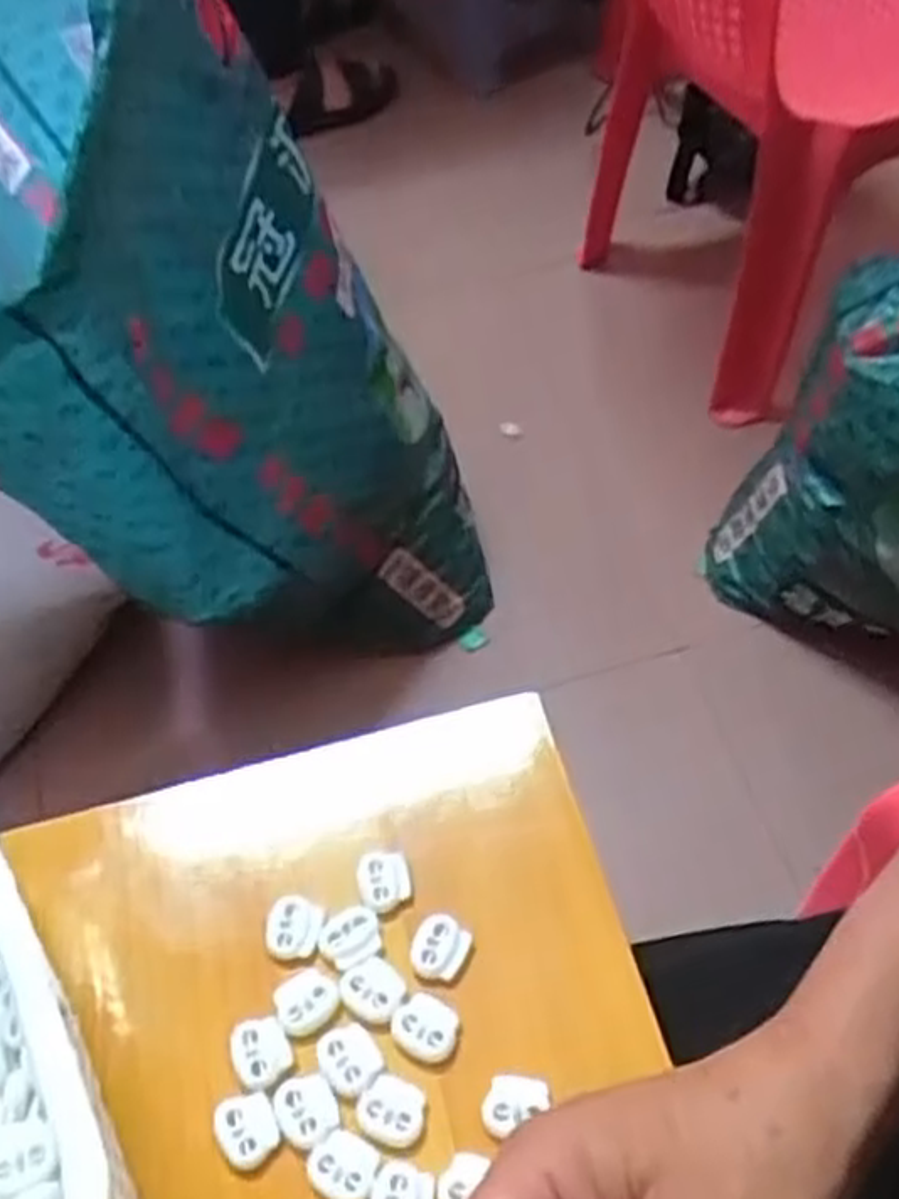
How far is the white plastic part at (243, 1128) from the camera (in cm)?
36.7
